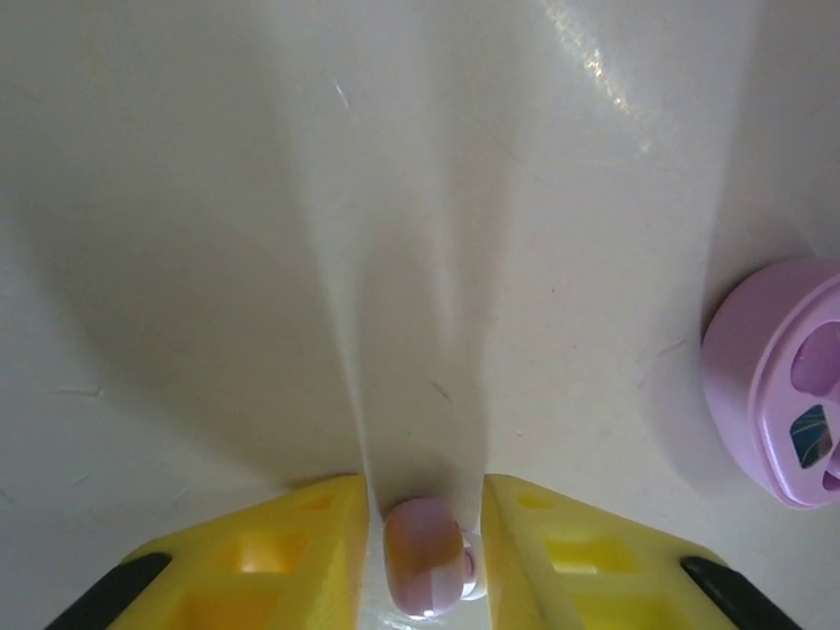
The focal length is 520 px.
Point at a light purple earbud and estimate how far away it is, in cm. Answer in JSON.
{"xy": [421, 572], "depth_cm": 8.6}
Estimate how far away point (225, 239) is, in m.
0.071
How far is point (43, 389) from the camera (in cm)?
7.0
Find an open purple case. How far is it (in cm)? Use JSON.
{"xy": [785, 394], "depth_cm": 9.5}
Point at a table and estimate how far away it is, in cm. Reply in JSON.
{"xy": [263, 198], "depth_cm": 7.0}
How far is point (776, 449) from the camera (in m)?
0.100
